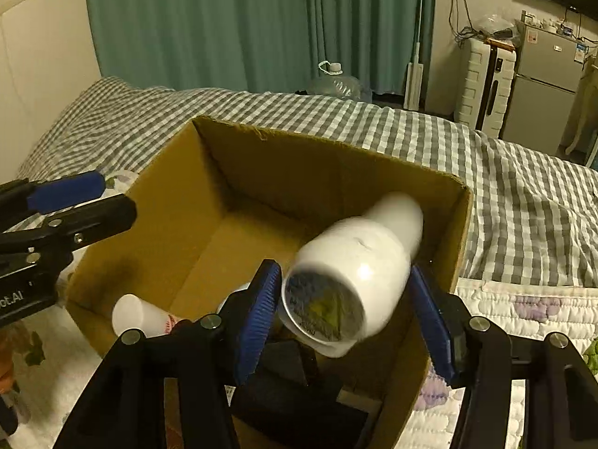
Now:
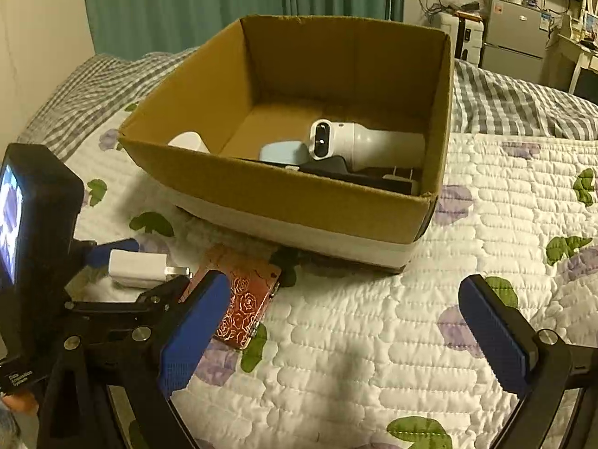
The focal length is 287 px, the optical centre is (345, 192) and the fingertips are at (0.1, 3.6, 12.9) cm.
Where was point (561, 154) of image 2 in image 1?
[583, 312]
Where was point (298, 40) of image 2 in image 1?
[267, 153]
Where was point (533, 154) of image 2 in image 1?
[550, 315]
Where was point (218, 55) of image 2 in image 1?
[174, 165]
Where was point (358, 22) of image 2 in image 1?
[338, 149]
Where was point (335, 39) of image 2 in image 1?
[311, 159]
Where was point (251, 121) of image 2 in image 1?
[218, 242]
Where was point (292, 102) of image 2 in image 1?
[269, 218]
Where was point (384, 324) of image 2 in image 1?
out of view
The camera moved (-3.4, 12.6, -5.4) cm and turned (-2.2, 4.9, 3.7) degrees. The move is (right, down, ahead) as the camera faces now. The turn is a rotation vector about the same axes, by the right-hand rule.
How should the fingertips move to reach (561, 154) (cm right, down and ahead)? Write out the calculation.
Match in image 1: (583, 312)
Lens distortion: too large to triangulate
Depth ≈ 24.3 cm
Right of the camera ≈ 23.3 cm
Down from the camera ≈ -4.1 cm
From the fingertips = (right, down, depth) - fingertips = (23.3, -4.1, 24.3) - (0.1, 3.6, 12.9) = (23.2, -7.7, 11.4) cm
Would closing now pinch that exact spot? no
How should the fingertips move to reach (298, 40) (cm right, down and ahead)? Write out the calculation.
Match in image 1: (267, 153)
Lens distortion: too large to triangulate
Depth ≈ 26.5 cm
Right of the camera ≈ -4.9 cm
Down from the camera ≈ -15.8 cm
From the fingertips = (right, down, depth) - fingertips = (-4.9, -15.8, 26.5) - (0.1, 3.6, 12.9) = (-5.0, -19.4, 13.6) cm
Would closing now pinch that exact spot? no
